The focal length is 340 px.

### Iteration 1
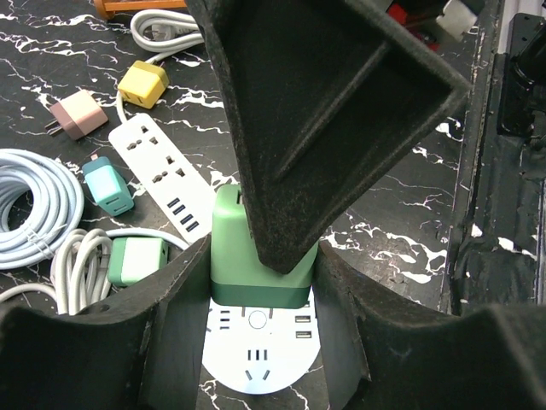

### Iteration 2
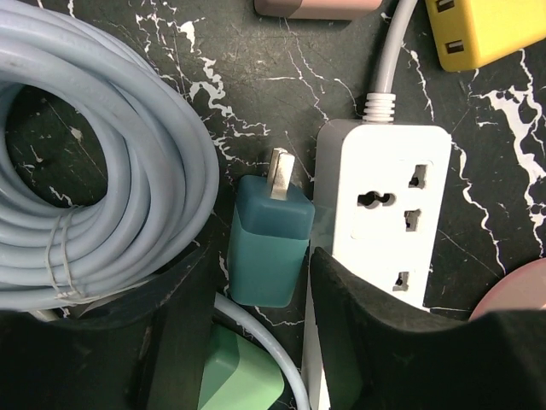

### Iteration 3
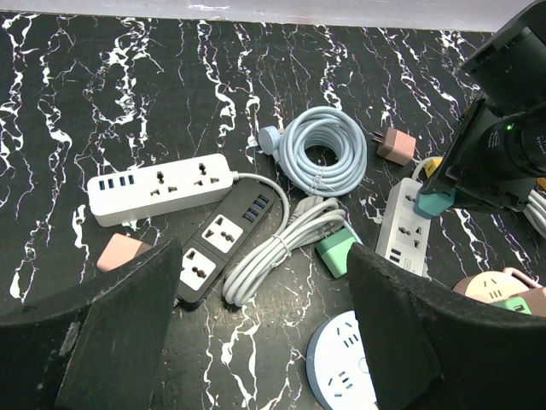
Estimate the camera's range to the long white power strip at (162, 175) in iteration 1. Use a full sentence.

The depth of the long white power strip at (162, 175) in iteration 1 is 32.6 cm.

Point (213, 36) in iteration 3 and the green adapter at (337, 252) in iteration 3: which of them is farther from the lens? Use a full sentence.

Comparing point (213, 36) in iteration 3 with the green adapter at (337, 252) in iteration 3, the object at greater depth is point (213, 36) in iteration 3.

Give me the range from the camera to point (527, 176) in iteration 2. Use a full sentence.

Along the camera's viewing axis, point (527, 176) in iteration 2 is 18.5 cm out.

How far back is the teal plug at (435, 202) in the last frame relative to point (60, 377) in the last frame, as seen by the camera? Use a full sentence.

Taking point (60, 377) in the last frame as the reference, the teal plug at (435, 202) in the last frame is farther away by 32.4 cm.

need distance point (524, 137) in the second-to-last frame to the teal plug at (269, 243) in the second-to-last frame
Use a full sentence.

distance from point (524, 137) in the second-to-last frame to the teal plug at (269, 243) in the second-to-last frame is roughly 15.6 cm

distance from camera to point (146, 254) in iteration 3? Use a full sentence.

The camera is separated from point (146, 254) in iteration 3 by 12.5 cm.

